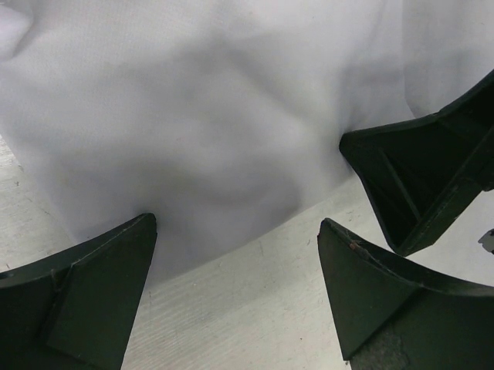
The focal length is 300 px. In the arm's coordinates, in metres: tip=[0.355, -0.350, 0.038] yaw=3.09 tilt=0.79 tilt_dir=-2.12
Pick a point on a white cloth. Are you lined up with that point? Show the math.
White cloth: pixel (201, 115)
Going straight down, the gripper lands at: (219, 211)
Error right in the picture ≈ -0.010 m
Error up in the picture ≈ 0.052 m
Picture right, in the arm's axes = (cos(yaw), sin(yaw)) = (cos(3.09), sin(3.09)) = (-0.999, 0.052)
Picture up, in the arm's axes = (-sin(yaw), cos(yaw)) = (-0.052, -0.999)
Move = error right × picture right + error up × picture up = -0.010 × (-0.999, 0.052) + 0.052 × (-0.052, -0.999) = (0.007, -0.052) m
New position = tip + move = (0.355, -0.350) + (0.007, -0.052) = (0.362, -0.402) m
Length of the move = √(0.007² + (-0.052)²) = 0.052 m
Lined up (within 0.02 m)? 0.052 ≥ 0.02, so no
